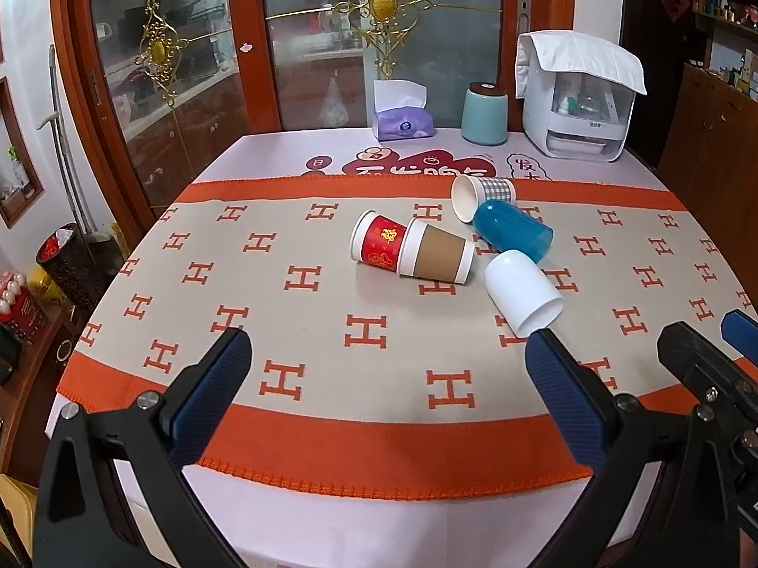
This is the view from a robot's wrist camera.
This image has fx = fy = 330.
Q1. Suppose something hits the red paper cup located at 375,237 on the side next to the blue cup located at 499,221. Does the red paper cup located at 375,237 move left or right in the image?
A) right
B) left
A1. B) left

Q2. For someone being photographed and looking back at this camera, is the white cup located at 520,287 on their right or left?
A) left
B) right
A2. A) left

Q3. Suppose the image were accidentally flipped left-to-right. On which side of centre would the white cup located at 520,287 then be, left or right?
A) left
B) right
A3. A) left

